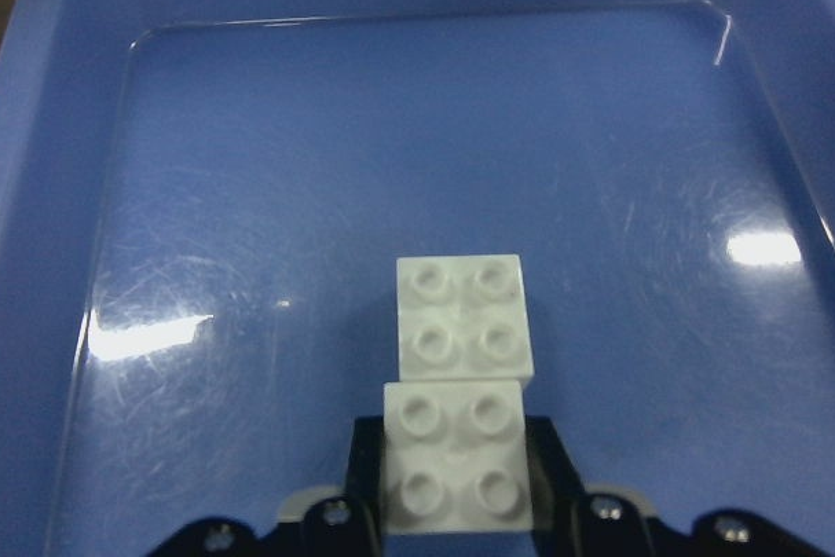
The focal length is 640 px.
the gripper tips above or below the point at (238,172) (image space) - Below
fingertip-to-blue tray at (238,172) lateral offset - Left: 6.5 cm
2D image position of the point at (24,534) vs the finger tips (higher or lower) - Lower
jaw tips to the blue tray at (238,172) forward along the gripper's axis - 4.9 cm
